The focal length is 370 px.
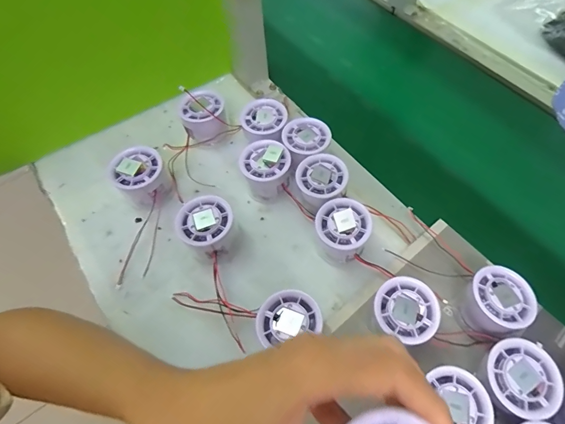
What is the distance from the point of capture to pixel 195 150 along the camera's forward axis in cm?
48.3

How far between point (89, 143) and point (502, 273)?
52.7cm

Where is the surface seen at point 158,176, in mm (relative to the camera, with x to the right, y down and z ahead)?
(-135, -41, 420)

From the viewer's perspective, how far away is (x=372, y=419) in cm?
18.3

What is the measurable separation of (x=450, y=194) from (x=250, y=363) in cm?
51.5

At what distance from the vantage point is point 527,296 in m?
0.32

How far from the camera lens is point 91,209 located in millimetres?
463

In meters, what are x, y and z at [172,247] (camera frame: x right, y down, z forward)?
(-0.122, 0.038, 0.434)

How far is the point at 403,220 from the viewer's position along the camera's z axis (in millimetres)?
436

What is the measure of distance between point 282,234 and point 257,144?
109 mm

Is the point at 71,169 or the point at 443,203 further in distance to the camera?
the point at 443,203

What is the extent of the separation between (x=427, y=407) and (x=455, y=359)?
208 millimetres

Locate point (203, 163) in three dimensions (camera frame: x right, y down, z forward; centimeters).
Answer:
(-10.2, -6.5, 48.8)

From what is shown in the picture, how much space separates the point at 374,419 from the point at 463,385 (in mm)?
159

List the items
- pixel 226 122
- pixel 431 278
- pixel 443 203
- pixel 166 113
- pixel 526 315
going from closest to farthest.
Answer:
pixel 526 315
pixel 431 278
pixel 226 122
pixel 166 113
pixel 443 203

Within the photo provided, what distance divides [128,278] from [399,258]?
0.962ft

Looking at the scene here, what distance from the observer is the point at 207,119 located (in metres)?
0.46

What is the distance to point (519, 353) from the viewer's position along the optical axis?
0.30 m

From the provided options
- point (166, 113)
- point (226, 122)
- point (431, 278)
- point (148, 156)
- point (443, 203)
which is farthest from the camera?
point (443, 203)

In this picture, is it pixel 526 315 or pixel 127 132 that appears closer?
pixel 526 315

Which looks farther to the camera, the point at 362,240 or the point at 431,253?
the point at 431,253

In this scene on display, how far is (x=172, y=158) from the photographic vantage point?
1.547 feet

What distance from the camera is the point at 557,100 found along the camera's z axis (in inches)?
7.91
